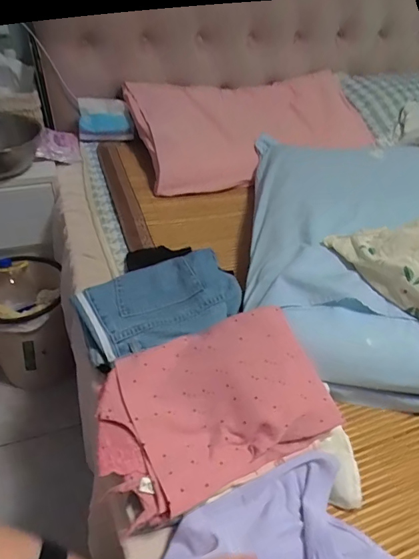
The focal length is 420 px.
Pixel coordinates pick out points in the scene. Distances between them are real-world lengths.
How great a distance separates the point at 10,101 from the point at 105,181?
1.003ft

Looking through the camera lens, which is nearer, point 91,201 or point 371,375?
point 371,375

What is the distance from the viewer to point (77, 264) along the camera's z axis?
82.5cm

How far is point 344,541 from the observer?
460 mm

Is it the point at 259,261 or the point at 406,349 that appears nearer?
the point at 406,349

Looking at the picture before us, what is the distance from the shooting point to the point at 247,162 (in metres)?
1.042

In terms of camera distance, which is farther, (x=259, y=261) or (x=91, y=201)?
(x=91, y=201)

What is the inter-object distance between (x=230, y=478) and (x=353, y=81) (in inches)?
48.96

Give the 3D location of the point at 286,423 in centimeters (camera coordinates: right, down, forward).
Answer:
(8.8, 16.5, 47.6)

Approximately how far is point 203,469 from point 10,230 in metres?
0.833

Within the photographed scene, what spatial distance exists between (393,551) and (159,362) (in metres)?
0.343

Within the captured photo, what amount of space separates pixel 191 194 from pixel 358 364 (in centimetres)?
58.9

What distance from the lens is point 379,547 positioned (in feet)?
1.532

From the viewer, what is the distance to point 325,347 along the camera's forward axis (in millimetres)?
593

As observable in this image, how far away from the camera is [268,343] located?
524mm

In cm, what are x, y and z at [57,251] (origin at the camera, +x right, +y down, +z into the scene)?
(-36.8, -6.9, 101.0)

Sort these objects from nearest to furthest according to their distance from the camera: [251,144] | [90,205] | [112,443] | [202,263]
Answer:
[112,443] → [202,263] → [90,205] → [251,144]

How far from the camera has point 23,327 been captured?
978 mm

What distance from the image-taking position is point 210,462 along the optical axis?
46.0 centimetres

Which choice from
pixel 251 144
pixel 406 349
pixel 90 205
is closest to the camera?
pixel 406 349

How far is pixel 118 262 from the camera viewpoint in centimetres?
81.1

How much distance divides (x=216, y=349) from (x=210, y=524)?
0.632 feet

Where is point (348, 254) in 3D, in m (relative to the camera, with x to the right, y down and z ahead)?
(0.230, -0.041, 0.687)
